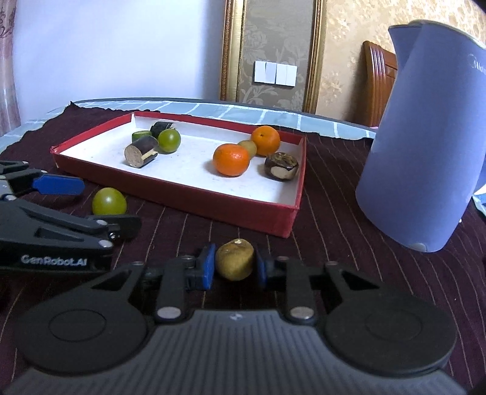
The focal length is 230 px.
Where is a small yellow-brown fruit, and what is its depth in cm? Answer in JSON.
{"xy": [234, 259], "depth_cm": 12.7}
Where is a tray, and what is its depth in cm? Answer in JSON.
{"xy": [243, 210], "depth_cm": 18.3}
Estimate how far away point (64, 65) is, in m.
0.774
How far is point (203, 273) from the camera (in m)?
0.096
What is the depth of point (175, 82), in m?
0.904
